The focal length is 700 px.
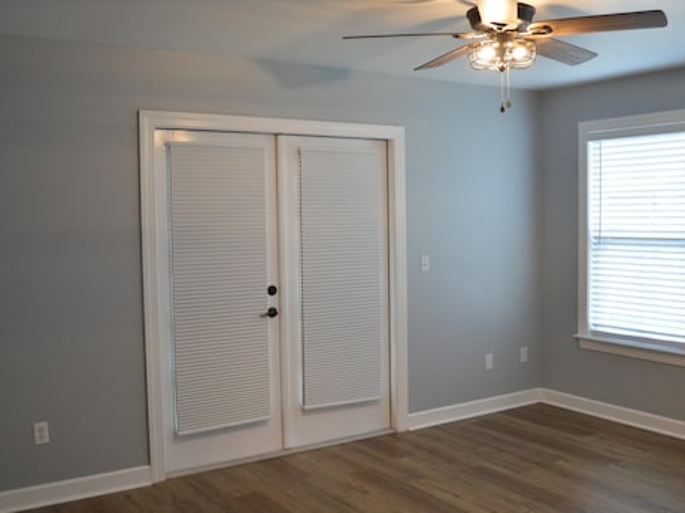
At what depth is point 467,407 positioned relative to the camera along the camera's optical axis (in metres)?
5.32

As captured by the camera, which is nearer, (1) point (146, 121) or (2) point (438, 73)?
(1) point (146, 121)

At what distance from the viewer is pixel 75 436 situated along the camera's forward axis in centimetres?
397

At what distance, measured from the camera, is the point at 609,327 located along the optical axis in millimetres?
5148

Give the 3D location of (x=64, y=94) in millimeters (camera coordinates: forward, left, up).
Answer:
(3879, 1492, 875)

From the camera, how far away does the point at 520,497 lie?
376 cm

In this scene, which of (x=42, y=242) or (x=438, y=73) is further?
(x=438, y=73)

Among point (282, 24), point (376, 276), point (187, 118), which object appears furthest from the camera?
point (376, 276)

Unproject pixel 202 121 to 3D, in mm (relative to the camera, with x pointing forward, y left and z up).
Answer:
(4226, 831, 805)

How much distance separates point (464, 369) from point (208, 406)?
199 centimetres

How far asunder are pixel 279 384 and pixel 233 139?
160cm

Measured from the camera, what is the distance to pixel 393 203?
493 centimetres

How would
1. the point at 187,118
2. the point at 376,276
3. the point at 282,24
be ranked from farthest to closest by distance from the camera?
the point at 376,276, the point at 187,118, the point at 282,24

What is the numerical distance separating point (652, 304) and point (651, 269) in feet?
0.83

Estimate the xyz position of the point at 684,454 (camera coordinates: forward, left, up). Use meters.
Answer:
(4.34, -2.18, -1.26)

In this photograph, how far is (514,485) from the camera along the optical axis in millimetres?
3930

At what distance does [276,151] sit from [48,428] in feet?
6.81

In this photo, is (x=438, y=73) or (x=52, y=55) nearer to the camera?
(x=52, y=55)

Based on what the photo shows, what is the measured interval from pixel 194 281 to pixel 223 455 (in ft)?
3.68

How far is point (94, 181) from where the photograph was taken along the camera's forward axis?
3969 mm

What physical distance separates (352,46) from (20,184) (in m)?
1.94

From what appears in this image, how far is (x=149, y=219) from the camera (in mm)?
4102

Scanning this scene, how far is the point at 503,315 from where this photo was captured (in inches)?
217
